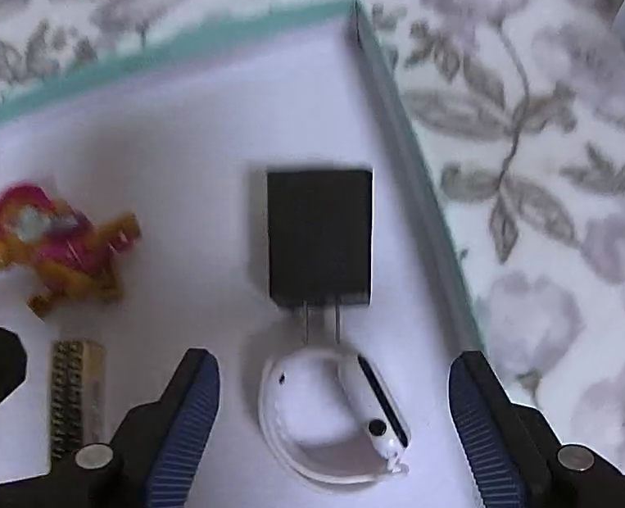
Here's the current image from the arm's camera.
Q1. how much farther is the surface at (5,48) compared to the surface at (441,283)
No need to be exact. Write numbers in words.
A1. ten centimetres

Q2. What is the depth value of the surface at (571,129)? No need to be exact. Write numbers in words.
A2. twenty-two centimetres

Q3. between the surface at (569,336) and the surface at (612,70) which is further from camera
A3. the surface at (612,70)

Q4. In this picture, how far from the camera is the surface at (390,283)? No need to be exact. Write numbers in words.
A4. twenty-one centimetres

